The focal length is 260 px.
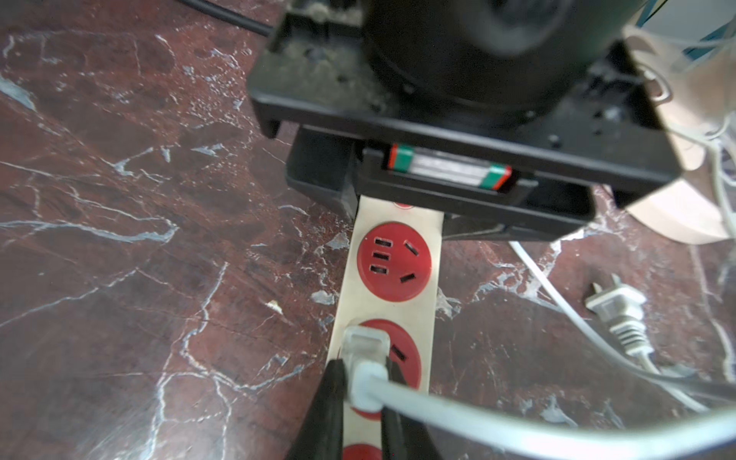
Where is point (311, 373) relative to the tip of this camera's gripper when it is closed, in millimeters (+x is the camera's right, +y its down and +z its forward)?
(-27, 20, 39)

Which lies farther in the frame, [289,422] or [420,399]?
[289,422]

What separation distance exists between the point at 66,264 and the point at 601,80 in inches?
8.68

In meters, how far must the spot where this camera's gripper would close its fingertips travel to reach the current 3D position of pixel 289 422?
0.061

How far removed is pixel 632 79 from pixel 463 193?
0.183ft

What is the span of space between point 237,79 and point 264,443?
0.196m

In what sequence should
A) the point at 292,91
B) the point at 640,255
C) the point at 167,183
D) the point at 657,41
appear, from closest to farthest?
the point at 292,91 < the point at 167,183 < the point at 640,255 < the point at 657,41

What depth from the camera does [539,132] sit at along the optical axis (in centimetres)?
6.1

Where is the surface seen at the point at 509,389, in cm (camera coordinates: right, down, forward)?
(8.9, 9.2, 15.5)

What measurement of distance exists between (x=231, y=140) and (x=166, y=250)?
69 mm

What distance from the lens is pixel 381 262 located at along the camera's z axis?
0.120m

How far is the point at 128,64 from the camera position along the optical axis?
0.517 feet

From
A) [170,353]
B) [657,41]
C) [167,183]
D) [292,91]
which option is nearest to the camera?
[292,91]

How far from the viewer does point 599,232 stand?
0.208 metres

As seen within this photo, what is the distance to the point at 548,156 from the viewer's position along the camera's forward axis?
0.058m

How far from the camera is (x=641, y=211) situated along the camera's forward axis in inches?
8.48

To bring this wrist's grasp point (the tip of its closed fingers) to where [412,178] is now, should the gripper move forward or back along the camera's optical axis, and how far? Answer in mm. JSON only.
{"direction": "back", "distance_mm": 27}

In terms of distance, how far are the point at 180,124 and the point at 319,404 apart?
0.165m

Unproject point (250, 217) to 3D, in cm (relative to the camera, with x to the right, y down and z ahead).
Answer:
(-6.4, -0.5, 14.9)

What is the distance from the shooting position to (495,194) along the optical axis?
0.223 feet

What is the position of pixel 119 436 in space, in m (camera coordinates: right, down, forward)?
(-0.104, 0.084, 0.111)

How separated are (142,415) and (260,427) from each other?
5.1cm

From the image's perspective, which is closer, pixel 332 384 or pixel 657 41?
pixel 332 384

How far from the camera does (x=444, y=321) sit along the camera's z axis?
0.519ft

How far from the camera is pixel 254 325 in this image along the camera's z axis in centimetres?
13.4

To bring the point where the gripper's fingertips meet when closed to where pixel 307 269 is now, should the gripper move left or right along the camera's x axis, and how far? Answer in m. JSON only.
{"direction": "left", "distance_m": 0.032}

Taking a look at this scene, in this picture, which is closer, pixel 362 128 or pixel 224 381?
pixel 362 128
